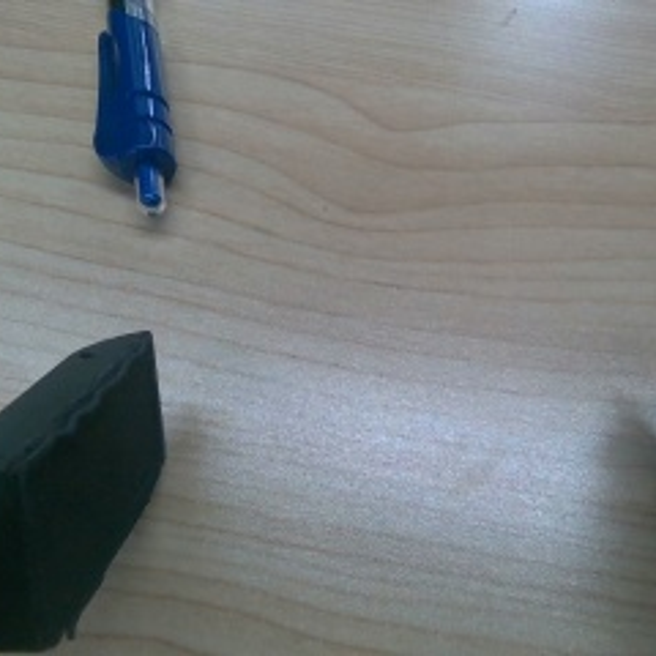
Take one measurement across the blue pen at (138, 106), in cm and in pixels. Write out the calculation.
Actual size: about 1.5 cm
Edges: (98, 112), (166, 103)
Apparent size = sqrt((166 - 98)^2 + (112 - 103)^2) = 69 px
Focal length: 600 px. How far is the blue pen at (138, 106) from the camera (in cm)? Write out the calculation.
Distance = focal length * actual size / apparent size = 600 * 1.5 / 69 = 13.0 cm
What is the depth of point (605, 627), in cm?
9.0
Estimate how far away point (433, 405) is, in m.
0.106
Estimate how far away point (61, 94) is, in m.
0.143
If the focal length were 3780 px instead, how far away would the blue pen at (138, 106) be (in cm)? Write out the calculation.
Distance = focal length * actual size / apparent size = 3780 * 1.5 / 69 = 82.2 cm
